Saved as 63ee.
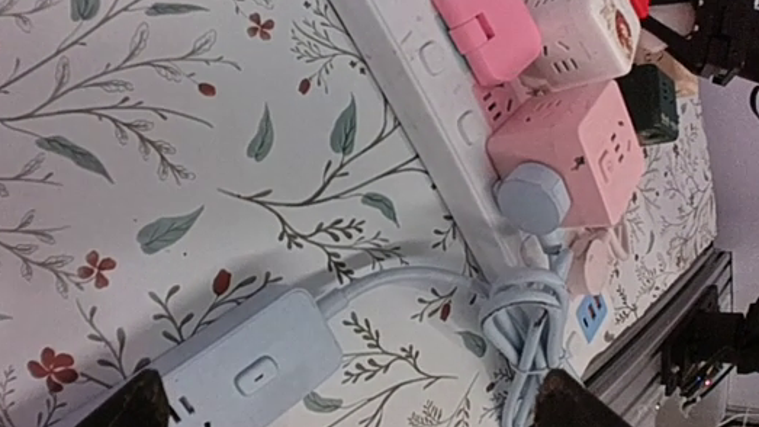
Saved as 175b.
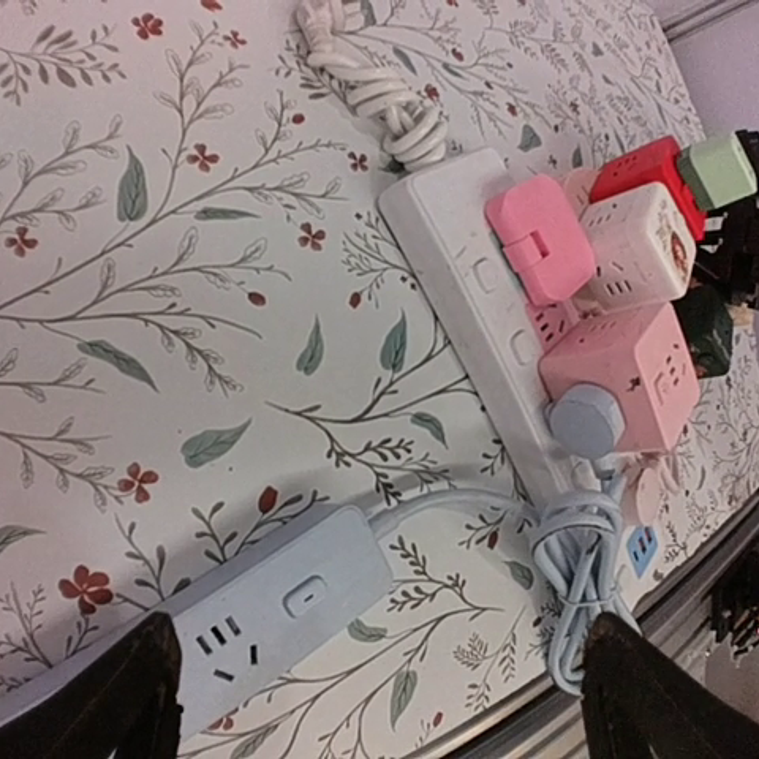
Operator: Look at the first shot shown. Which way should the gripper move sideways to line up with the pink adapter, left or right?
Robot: right
